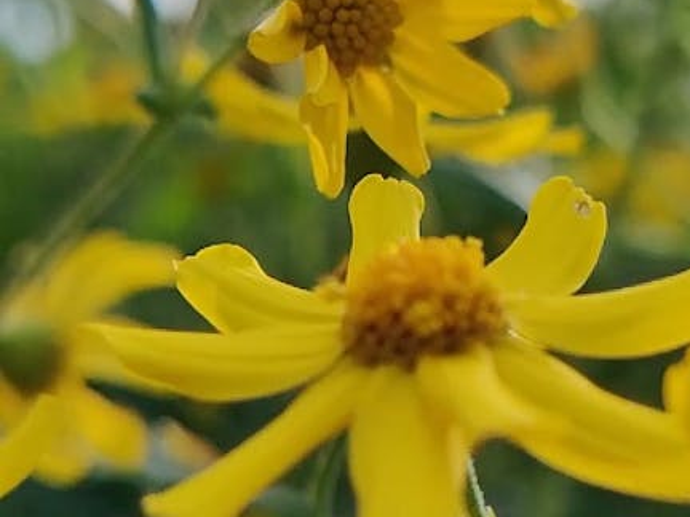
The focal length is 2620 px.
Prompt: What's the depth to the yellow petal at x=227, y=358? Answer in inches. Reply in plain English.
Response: The yellow petal at x=227, y=358 appears at a camera distance of 7 inches.

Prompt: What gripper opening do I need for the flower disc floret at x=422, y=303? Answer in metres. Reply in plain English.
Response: Width-wise, the flower disc floret at x=422, y=303 comes in at 0.01 metres.

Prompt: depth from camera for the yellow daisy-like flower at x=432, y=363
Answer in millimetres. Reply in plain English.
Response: The camera is separated from the yellow daisy-like flower at x=432, y=363 by 185 millimetres.

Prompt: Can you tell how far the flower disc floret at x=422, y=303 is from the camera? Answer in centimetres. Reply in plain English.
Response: From the lens, the flower disc floret at x=422, y=303 is about 19 centimetres away.

